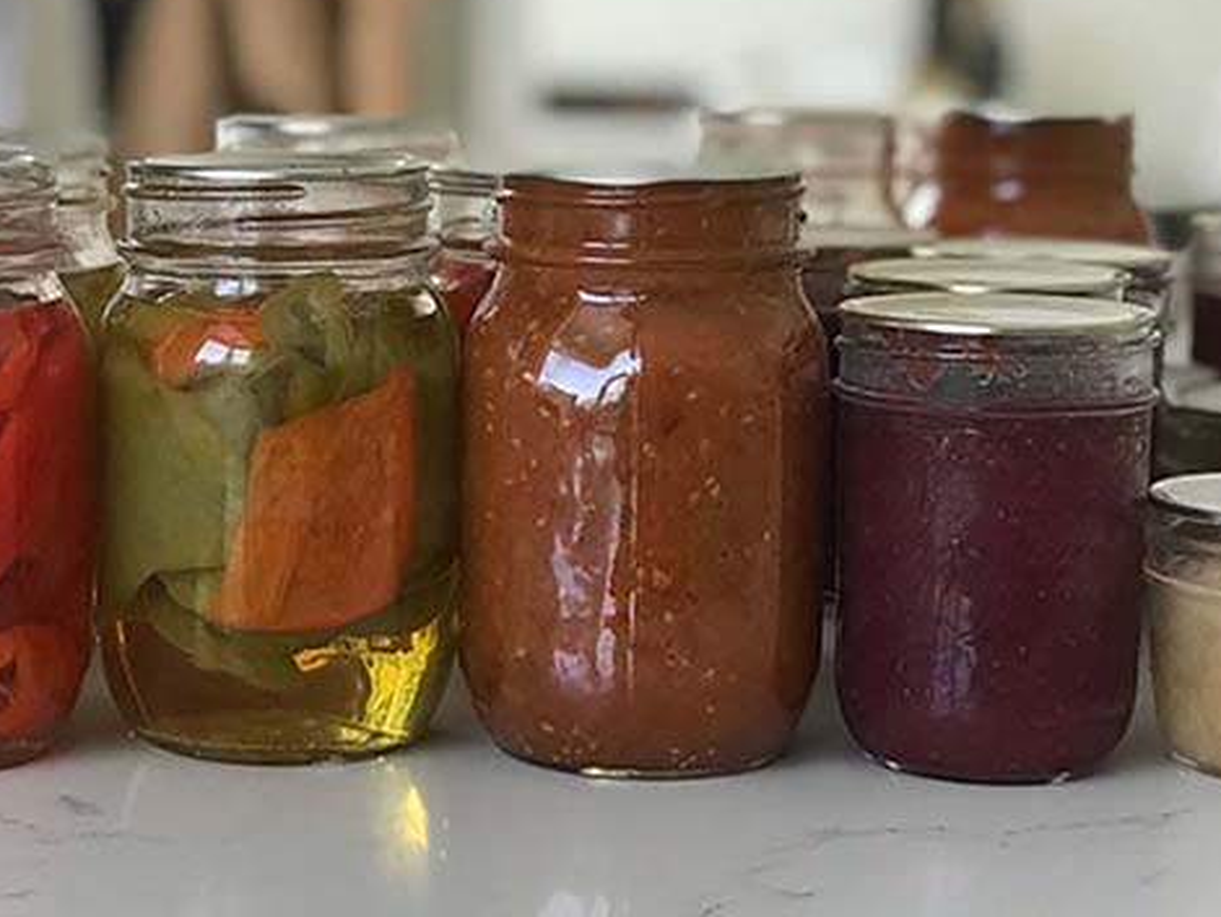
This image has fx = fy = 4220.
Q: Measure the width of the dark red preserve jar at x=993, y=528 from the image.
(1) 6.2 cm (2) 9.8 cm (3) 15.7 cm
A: 1
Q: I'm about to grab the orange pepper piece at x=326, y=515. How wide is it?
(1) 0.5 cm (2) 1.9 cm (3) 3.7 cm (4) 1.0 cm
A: 3
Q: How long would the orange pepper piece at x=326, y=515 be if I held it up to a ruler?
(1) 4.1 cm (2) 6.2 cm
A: 2
